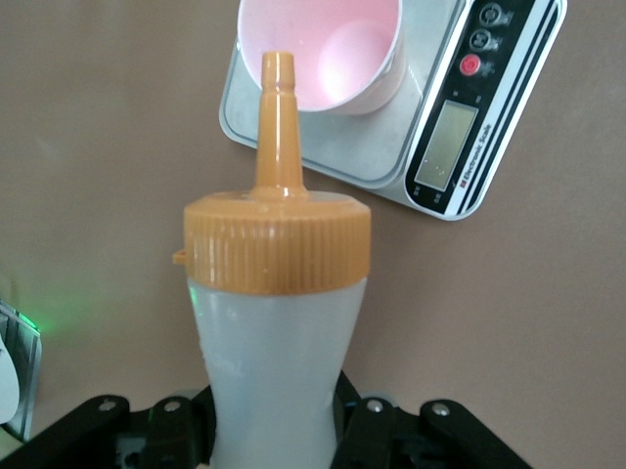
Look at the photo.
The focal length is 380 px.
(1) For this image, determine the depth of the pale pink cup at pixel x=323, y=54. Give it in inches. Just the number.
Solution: 9.7
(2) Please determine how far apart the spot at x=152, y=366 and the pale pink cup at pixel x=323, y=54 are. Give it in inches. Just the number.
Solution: 14.0
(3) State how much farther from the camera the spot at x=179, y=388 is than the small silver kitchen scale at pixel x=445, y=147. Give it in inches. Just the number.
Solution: 6.0
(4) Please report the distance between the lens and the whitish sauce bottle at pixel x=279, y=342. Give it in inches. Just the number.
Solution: 3.6
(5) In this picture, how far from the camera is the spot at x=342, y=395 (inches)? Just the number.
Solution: 4.8
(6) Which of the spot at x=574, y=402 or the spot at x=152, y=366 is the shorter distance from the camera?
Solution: spot at x=574, y=402
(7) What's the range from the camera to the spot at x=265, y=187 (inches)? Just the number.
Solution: 3.9
